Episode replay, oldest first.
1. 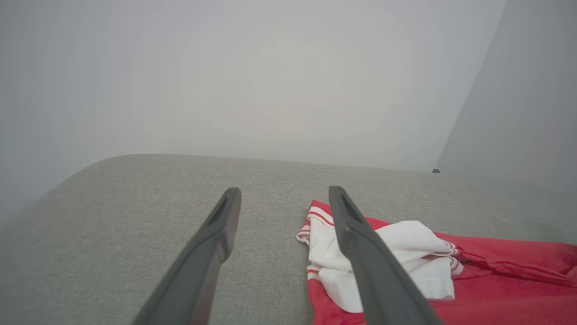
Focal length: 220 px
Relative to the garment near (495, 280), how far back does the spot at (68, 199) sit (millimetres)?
91
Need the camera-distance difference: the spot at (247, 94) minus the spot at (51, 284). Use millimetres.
410
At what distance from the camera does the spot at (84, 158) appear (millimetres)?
680
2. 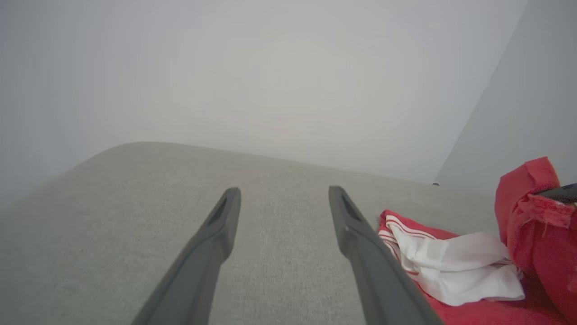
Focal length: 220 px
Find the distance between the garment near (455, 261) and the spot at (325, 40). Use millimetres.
542
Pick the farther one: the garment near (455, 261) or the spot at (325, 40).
spot at (325, 40)
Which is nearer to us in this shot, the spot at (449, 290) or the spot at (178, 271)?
spot at (178, 271)
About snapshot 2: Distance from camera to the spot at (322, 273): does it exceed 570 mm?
no
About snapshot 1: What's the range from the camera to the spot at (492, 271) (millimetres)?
230
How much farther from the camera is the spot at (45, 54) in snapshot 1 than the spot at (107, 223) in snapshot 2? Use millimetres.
275
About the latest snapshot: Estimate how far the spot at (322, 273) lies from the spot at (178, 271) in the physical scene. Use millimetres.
218
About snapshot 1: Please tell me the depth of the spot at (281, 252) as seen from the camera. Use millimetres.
250
